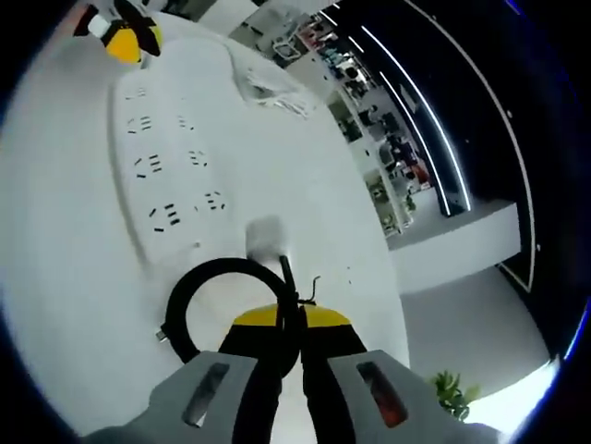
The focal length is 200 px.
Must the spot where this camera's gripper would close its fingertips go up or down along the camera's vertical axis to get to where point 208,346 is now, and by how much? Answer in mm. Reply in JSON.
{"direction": "down", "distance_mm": 58}

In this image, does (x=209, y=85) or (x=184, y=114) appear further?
(x=209, y=85)

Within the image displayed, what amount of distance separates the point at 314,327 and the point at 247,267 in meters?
0.07

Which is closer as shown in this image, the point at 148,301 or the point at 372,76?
the point at 148,301

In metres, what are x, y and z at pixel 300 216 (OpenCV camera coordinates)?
(0.012, -0.009, 0.340)

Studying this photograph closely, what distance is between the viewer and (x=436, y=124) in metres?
3.01

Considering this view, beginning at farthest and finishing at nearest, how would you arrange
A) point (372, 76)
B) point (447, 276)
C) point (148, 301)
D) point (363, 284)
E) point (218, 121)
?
point (372, 76) > point (447, 276) > point (363, 284) > point (218, 121) > point (148, 301)

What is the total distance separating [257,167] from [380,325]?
60.8 centimetres

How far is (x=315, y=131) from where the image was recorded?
57.2cm

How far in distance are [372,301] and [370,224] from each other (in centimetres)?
32.8

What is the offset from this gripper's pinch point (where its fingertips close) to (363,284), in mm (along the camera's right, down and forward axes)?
(182, 117, 373)

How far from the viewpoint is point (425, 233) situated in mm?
2159

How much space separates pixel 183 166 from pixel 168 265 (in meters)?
0.11

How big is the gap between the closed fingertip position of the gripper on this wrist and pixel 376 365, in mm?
78

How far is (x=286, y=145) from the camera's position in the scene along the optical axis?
0.39 metres

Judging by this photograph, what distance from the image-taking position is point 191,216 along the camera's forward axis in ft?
0.57

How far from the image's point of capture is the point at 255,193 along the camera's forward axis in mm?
263

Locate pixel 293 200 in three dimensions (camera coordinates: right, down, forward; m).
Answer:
(-0.001, -0.038, 0.338)

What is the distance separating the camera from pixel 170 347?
0.369 ft

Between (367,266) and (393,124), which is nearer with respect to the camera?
(367,266)

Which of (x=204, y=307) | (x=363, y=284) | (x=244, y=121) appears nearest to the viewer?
(x=204, y=307)

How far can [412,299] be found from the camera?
89.92 inches

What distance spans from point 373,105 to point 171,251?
547.8cm

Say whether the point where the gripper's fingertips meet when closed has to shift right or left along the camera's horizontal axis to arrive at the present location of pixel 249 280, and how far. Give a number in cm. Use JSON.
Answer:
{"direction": "left", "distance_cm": 5.9}

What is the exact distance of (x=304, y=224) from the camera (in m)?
0.34

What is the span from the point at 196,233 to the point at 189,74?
0.26m

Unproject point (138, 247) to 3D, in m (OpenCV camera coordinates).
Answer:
(-0.127, 0.021, 0.123)
